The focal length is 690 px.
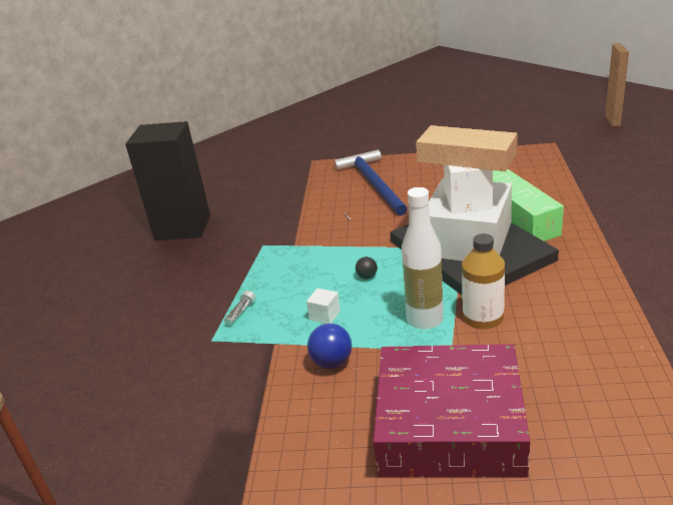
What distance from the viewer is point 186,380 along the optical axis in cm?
236.0

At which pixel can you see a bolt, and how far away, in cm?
(240,307), 116.8 cm

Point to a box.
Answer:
[467,147]

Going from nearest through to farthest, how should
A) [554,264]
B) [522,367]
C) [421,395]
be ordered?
[421,395], [522,367], [554,264]

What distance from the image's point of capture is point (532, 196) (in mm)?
1278

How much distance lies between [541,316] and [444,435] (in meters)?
0.351

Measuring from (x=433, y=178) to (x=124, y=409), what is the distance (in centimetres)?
135.9

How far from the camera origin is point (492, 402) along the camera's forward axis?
85.4 centimetres

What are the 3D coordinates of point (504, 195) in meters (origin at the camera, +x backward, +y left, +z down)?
(-1.201, -0.297, -0.100)

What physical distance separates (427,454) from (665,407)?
0.338m

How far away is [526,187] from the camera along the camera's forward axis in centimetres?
131.0

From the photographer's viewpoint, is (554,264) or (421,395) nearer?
(421,395)

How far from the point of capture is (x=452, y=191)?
114.8 centimetres

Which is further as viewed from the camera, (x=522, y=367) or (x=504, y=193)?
(x=504, y=193)

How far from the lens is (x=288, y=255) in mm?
1323

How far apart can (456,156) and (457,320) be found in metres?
0.270

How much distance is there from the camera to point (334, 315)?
3.736 ft

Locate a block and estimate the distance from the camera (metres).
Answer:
(323, 306), 1.110 metres

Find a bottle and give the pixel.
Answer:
(422, 265)

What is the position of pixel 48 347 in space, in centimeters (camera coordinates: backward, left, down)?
(-260.7, 107.1, 35.2)

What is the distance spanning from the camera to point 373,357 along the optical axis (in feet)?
3.441
